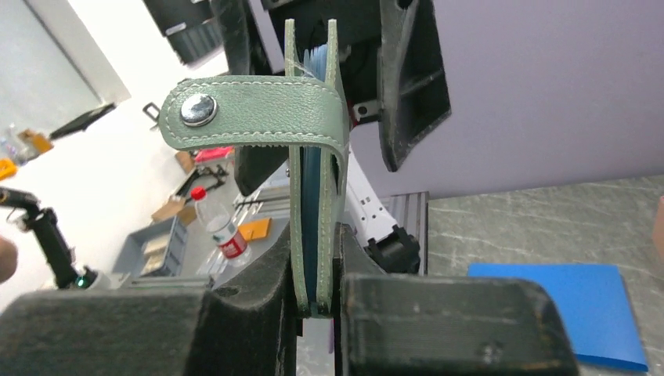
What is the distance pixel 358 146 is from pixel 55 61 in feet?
10.113

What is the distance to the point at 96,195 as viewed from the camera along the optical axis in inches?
99.50

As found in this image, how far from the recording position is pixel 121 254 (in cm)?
252.3

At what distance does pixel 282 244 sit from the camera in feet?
0.391

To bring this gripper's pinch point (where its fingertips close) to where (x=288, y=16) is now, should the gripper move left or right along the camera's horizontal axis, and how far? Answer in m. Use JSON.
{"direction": "left", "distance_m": 0.025}

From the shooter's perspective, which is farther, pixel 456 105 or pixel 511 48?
pixel 456 105

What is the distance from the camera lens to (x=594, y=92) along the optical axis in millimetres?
640

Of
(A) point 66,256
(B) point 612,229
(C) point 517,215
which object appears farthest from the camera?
(A) point 66,256

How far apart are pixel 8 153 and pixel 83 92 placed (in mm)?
878

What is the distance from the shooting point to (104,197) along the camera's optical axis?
2583 millimetres

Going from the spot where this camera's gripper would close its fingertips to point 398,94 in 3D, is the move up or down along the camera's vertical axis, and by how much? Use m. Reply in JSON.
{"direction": "up", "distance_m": 0.059}

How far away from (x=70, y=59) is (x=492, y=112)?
3402 mm

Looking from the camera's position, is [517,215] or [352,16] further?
[517,215]

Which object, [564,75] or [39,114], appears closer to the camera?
[564,75]

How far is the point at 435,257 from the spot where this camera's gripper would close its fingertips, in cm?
59.2

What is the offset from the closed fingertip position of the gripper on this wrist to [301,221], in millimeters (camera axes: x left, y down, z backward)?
(6, -8, 42)

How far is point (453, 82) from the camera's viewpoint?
0.682 meters

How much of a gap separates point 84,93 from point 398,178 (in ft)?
10.237

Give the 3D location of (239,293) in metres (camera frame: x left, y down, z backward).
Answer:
(0.022, 0.024, -0.076)

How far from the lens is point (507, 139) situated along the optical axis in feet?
2.391

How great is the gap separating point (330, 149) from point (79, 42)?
3557 mm

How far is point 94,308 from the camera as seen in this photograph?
35 millimetres

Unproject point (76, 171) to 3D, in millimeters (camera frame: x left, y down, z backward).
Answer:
(1891, -104, -2429)

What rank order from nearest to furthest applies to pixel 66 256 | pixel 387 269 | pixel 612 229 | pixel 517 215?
pixel 387 269
pixel 612 229
pixel 517 215
pixel 66 256

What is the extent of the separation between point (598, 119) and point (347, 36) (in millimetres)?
697

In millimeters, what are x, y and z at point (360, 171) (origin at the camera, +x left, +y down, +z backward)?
(-38, -24, -573)

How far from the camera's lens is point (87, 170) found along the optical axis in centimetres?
250.8
